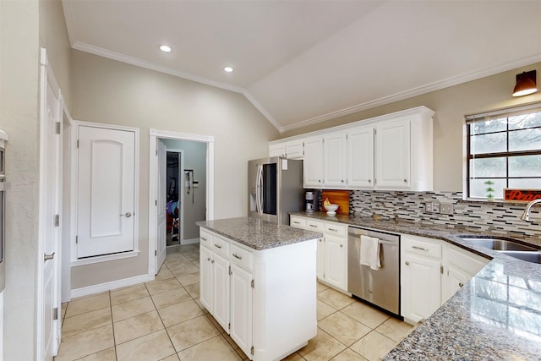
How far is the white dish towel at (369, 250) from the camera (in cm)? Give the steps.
Endpoints: (370, 236), (370, 268)
Physical span ~ 35.3 cm
Apparent span = 268 - 236 = 32 px
Focal length ~ 240 px
Depth = focal length * physical span / apparent span = 240 * 35.3 / 32 = 264.8 cm
